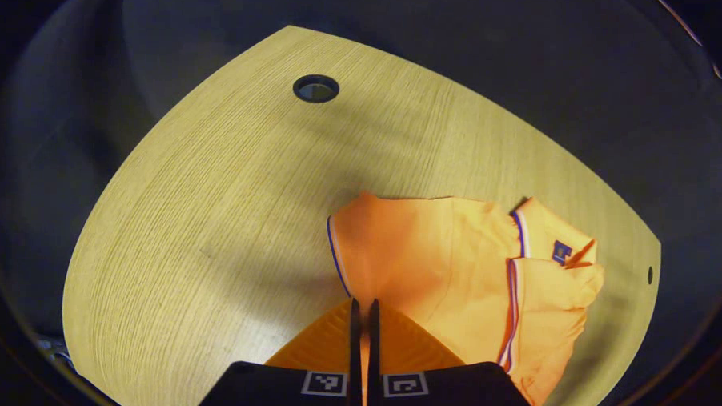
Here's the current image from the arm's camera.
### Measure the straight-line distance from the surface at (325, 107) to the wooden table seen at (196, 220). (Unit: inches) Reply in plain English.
The surface at (325, 107) and the wooden table seen at (196, 220) sit about 7.4 in from each other.

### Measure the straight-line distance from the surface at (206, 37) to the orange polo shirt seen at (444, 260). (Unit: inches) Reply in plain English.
The surface at (206, 37) and the orange polo shirt seen at (444, 260) sit about 20.6 in from each other.

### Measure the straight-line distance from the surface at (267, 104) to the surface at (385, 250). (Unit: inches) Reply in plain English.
The surface at (267, 104) and the surface at (385, 250) sit about 8.5 in from each other.

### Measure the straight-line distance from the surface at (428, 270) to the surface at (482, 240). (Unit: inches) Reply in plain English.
The surface at (428, 270) and the surface at (482, 240) sit about 2.8 in from each other.

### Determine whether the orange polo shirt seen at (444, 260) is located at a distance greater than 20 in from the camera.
No

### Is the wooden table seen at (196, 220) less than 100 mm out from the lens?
No

